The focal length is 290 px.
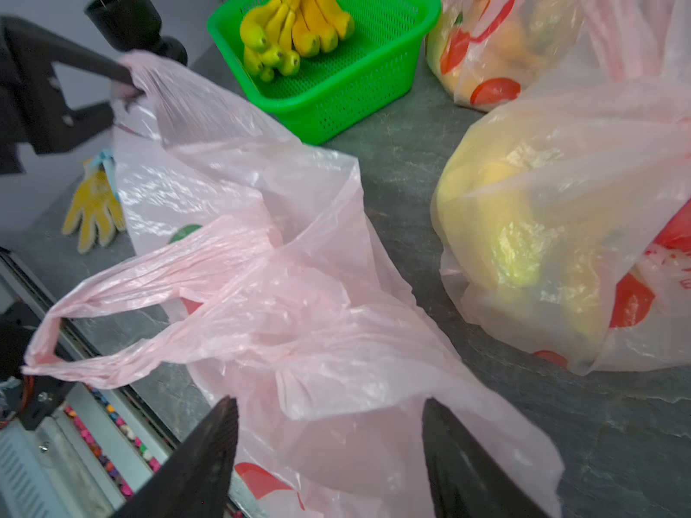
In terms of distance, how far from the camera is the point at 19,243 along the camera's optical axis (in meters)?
0.472

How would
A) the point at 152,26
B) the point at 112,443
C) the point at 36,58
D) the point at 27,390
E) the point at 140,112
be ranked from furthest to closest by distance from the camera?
the point at 152,26 > the point at 27,390 > the point at 112,443 > the point at 140,112 > the point at 36,58

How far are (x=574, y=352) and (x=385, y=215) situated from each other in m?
0.207

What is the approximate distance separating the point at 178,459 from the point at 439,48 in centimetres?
45.2

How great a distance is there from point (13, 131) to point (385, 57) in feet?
1.096

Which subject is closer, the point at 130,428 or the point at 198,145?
the point at 198,145

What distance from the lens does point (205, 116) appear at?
19.9 centimetres

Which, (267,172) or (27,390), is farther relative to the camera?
(27,390)

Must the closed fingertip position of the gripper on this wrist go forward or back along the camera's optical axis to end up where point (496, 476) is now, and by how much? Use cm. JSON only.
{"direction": "back", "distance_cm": 3.8}

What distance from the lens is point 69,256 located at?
1.410ft

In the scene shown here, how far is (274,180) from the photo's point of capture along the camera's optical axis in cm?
19.9

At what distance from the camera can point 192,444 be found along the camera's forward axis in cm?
6.4

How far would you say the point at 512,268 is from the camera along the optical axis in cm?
19.7

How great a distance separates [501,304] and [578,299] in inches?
1.61

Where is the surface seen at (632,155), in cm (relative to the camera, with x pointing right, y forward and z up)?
(16.3, 17.5, 5.5)

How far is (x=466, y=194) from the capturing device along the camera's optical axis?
22.9cm

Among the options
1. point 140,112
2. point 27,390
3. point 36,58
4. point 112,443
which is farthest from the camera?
point 27,390

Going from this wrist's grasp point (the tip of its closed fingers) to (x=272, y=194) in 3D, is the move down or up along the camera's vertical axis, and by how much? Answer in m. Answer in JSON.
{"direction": "up", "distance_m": 0.090}

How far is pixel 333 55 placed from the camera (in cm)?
51.3

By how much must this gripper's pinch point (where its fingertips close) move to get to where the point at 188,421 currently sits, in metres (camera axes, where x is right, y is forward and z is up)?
(-0.152, 0.188, -0.103)

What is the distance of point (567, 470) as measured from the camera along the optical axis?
22.2 centimetres

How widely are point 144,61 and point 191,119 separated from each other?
4.3 cm

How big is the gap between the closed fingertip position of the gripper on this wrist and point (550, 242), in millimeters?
168

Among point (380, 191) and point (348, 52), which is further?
point (348, 52)

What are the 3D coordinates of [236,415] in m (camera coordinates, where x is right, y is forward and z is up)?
(-0.032, 0.085, -0.043)

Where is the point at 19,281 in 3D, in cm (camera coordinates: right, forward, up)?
(-51.3, 42.4, -3.3)

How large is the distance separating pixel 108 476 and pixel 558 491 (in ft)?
1.276
